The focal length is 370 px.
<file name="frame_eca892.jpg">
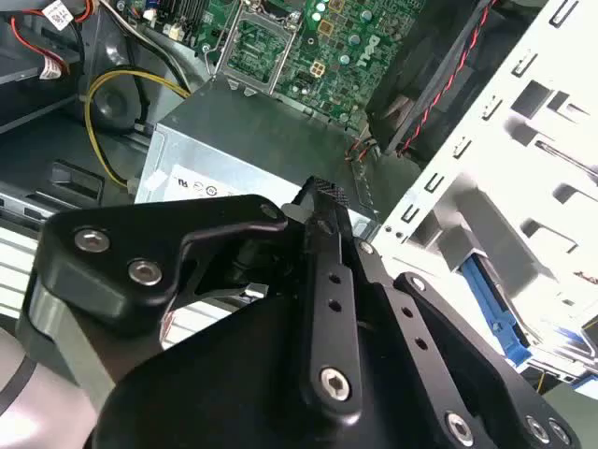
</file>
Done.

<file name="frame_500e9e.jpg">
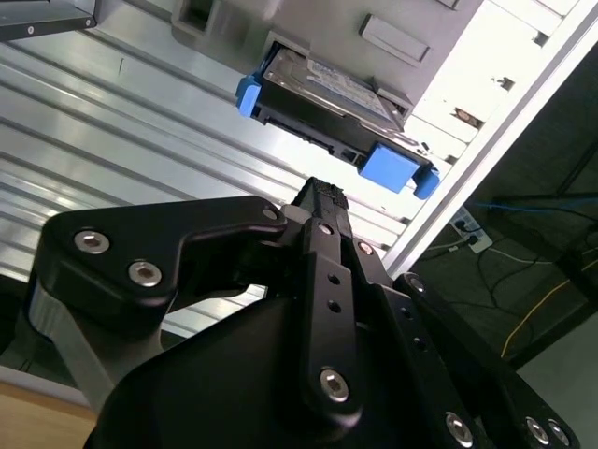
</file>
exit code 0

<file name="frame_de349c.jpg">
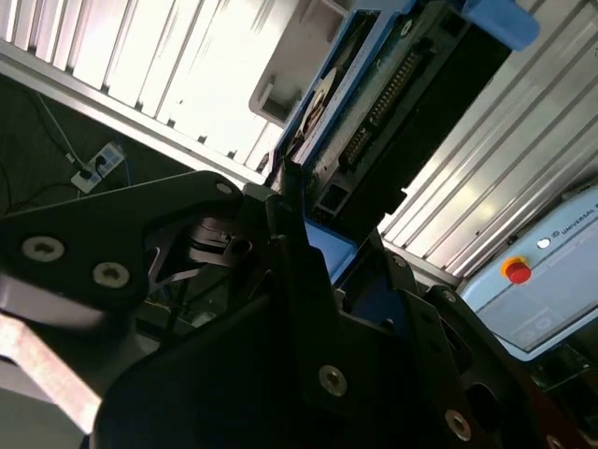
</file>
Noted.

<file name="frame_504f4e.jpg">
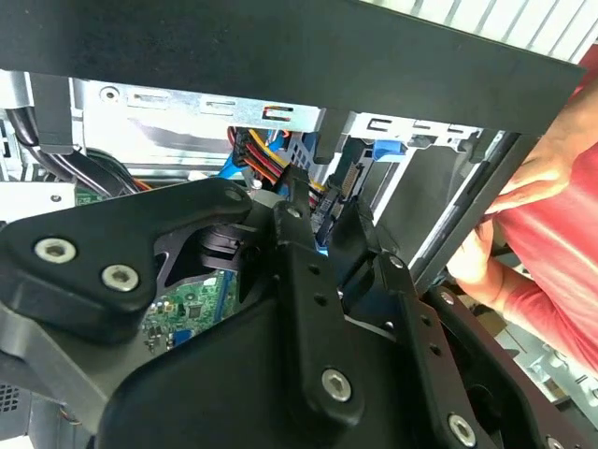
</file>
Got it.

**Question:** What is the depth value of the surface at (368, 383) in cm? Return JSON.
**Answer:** {"result_cm": 7.7}

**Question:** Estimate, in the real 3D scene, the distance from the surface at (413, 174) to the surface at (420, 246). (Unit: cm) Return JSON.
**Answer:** {"result_cm": 5.6}

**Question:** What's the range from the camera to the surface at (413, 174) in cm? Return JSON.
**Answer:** {"result_cm": 26.7}

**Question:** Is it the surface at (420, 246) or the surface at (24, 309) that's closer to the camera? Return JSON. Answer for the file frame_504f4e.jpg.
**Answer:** {"result": "surface at (24, 309)"}

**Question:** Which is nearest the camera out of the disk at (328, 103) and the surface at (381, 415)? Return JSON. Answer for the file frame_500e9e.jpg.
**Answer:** {"result": "surface at (381, 415)"}

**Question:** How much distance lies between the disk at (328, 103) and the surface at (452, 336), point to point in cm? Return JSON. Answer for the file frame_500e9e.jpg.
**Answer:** {"result_cm": 13.1}

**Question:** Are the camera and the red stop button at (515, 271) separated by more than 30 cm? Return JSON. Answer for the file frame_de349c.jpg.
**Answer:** {"result": true}

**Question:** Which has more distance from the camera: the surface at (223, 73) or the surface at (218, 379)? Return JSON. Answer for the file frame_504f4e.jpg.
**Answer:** {"result": "surface at (223, 73)"}

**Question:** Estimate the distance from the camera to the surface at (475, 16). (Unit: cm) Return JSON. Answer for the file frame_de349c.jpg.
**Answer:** {"result_cm": 9.8}

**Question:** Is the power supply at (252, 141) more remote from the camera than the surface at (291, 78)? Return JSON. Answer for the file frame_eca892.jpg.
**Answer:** {"result": false}

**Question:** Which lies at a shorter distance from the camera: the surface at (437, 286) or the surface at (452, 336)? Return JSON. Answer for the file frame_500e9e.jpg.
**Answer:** {"result": "surface at (452, 336)"}

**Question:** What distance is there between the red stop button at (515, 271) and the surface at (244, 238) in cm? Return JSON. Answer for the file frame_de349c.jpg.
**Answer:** {"result_cm": 49.5}

